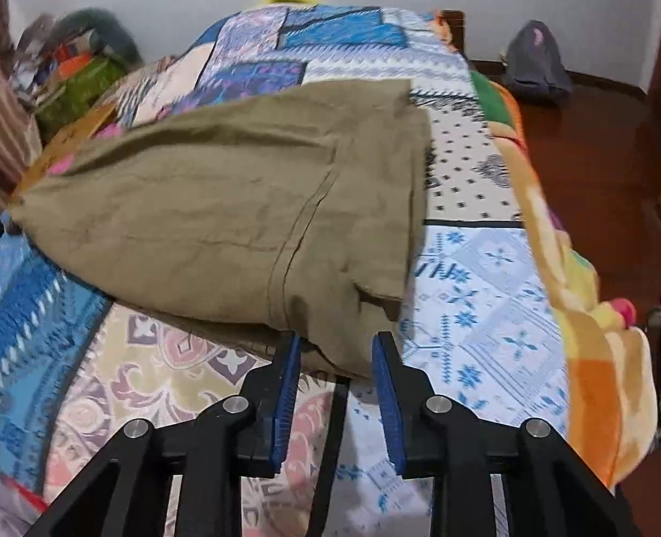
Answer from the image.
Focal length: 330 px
Compared with the surface at (440,133), the surface at (196,63) is farther from the lens by 0.29 m.
The straight-line distance between the surface at (238,137) and the surface at (86,63) is 1.79 m.
Checking the surface at (512,163) against the surface at (293,290), the farther from the camera turns out to be the surface at (512,163).
Seen from the camera, the surface at (238,137) lies at a depth of 0.26 m.
